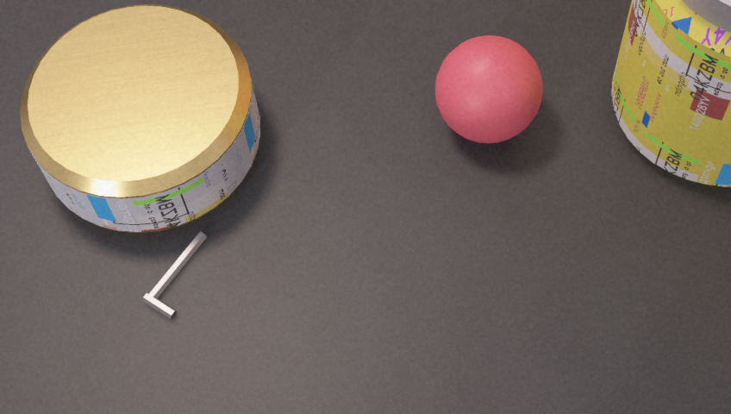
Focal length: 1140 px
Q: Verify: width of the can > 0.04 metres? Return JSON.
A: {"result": true}
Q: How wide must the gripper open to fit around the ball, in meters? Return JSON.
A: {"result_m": 0.039}
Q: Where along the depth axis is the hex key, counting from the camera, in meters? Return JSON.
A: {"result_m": 0.410}
